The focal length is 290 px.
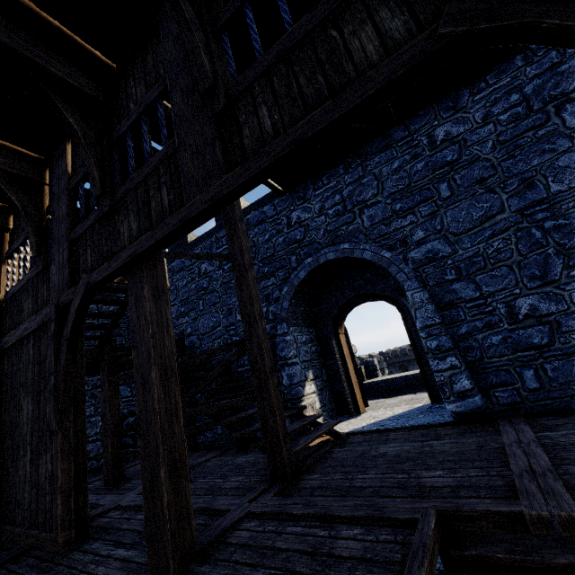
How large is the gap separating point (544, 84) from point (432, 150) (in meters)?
1.84

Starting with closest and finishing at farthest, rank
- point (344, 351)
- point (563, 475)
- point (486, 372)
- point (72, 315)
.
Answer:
point (563, 475) < point (72, 315) < point (486, 372) < point (344, 351)

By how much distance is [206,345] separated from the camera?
28.0ft

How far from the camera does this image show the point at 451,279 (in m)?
5.28

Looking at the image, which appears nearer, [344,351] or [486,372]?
[486,372]

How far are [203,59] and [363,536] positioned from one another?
4.48 metres

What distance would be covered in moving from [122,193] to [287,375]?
4.87 meters

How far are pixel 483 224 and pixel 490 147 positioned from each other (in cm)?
141

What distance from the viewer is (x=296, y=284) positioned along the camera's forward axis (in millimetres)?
6961

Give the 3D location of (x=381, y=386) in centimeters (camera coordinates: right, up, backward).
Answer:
(322, -341, -987)

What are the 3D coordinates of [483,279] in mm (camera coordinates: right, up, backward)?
(3419, 133, -5008)

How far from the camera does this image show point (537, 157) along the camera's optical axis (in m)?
4.80

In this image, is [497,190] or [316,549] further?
[497,190]

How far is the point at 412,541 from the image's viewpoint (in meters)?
2.26

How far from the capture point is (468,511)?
2438 mm

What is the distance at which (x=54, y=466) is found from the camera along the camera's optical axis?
3.54m

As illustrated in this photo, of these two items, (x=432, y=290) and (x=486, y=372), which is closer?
(x=486, y=372)

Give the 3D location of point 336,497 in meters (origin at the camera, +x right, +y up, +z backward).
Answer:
(0.56, -2.40, -3.29)

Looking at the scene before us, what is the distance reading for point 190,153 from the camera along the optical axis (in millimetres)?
2828

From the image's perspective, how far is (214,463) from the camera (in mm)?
6184

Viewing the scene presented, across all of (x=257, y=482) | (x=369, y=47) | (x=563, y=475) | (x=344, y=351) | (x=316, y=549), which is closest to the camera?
(x=369, y=47)

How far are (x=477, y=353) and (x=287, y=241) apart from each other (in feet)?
15.4

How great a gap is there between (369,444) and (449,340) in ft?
7.42
